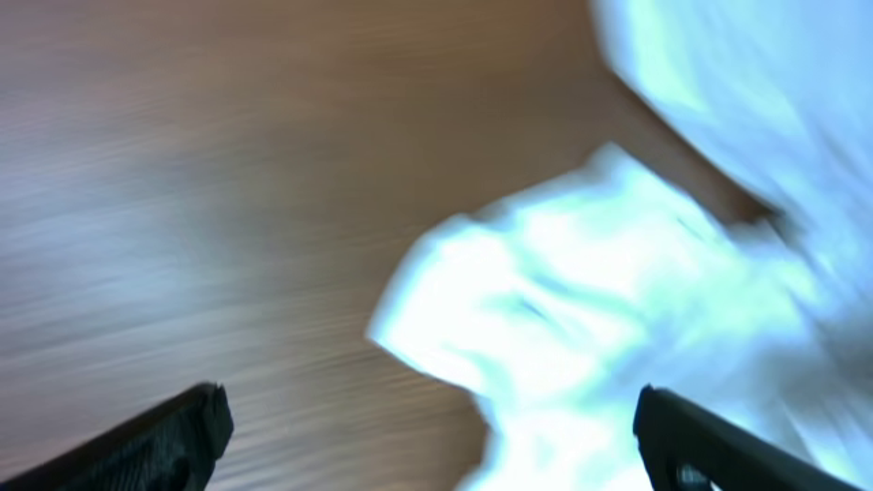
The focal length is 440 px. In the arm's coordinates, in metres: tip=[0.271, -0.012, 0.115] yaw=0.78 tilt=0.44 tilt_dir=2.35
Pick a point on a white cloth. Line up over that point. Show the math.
White cloth: at (580, 295)
Going straight down, the gripper lands at: (434, 316)
Error right in the picture ≈ 0.073 m
Error up in the picture ≈ 0.011 m
Picture right, in the arm's axes = (cos(yaw), sin(yaw)) = (cos(0.78), sin(0.78)) = (0.711, 0.703)
Picture up, in the arm's axes = (-sin(yaw), cos(yaw)) = (-0.703, 0.711)
Move = error right * picture right + error up * picture up = 0.073 * (0.711, 0.703) + 0.011 * (-0.703, 0.711) = (0.044, 0.059) m
Goal = tip + move = (0.271, -0.012) + (0.044, 0.059) = (0.315, 0.047) m
Distance to move = sqrt(0.044^2 + 0.059^2) = 0.074 m
Lined up before the move (within 0.02 m)? 0.074 >= 0.02, so no
